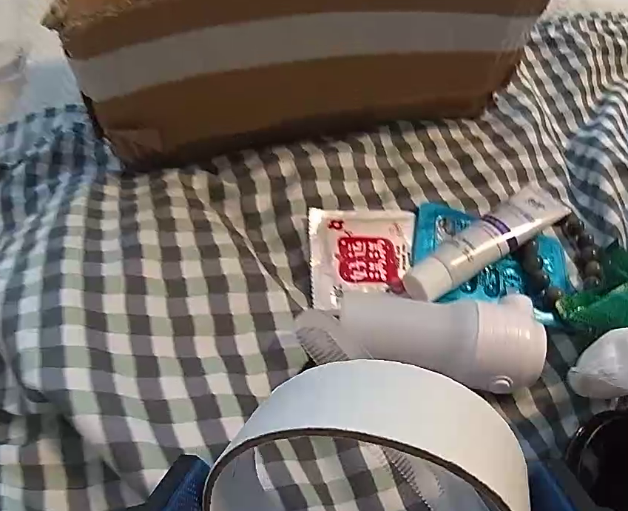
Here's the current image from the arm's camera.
| true distance the open cardboard box seen at (305, 18) to the big white tape roll seen at (379, 492) | 21.5 centimetres. |
| more distant: the white tube seen at (483, 251) or the white bottle seen at (446, 336) | The white tube. |
| greater camera distance (the surface at (135, 444), the surface at (131, 214)) | The surface at (131, 214). |
